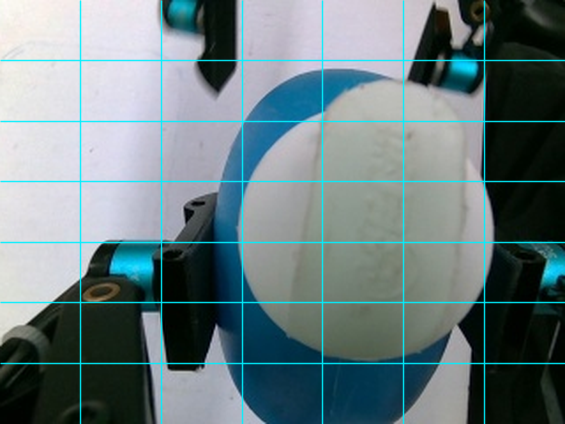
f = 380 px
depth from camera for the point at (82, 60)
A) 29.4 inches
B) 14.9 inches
B) 14.9 inches
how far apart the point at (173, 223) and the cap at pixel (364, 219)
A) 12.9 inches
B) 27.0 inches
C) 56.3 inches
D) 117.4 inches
A) 12.9 inches
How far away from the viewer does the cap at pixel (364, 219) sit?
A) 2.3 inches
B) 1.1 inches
A) 2.3 inches
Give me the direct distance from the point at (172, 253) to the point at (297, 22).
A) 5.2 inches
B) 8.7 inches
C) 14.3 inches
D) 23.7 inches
C) 14.3 inches
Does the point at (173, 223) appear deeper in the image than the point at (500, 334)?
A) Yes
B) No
A) Yes
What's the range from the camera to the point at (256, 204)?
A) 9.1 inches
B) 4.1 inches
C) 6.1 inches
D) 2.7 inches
D) 2.7 inches
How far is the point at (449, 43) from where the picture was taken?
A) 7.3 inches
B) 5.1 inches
B) 5.1 inches
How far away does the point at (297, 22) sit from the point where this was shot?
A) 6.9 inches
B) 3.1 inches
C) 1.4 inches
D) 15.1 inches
D) 15.1 inches
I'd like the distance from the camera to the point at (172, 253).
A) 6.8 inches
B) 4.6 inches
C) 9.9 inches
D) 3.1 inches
D) 3.1 inches
